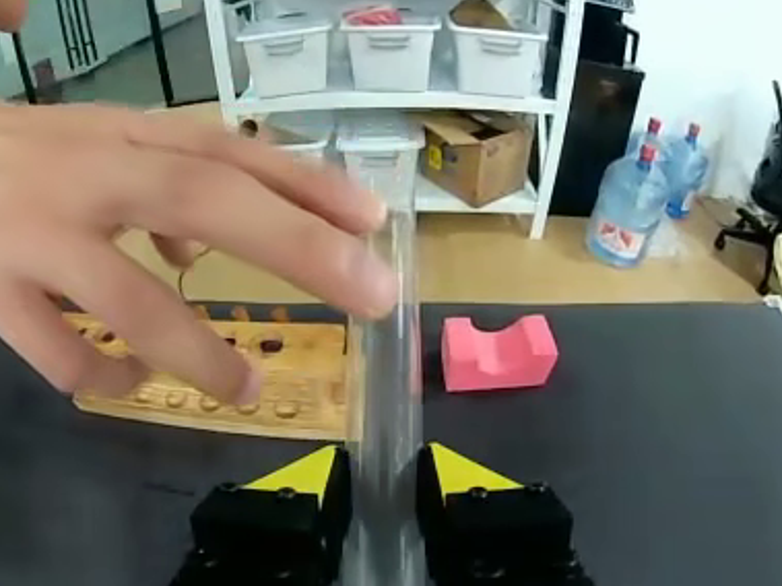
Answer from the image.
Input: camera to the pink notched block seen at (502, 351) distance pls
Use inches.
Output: 12.5 in
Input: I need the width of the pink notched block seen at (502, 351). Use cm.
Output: 4.6 cm
